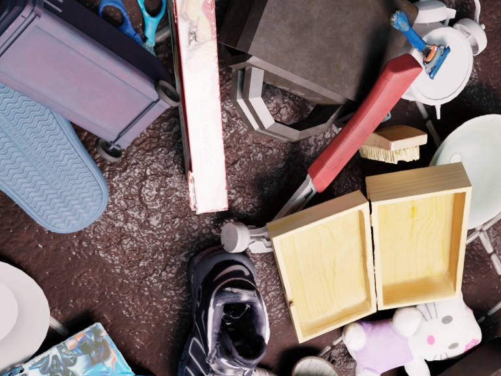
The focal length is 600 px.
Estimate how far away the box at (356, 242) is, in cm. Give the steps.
Endpoints: (276, 266), (470, 209)
Real size ≈ 26.6 cm
Apparent size = sqrt((470 - 276)^2 + (266 - 209)^2) = 202 px
Depth = focal length * real size / apparent size = 600 * 26.6 / 202 = 79.0 cm
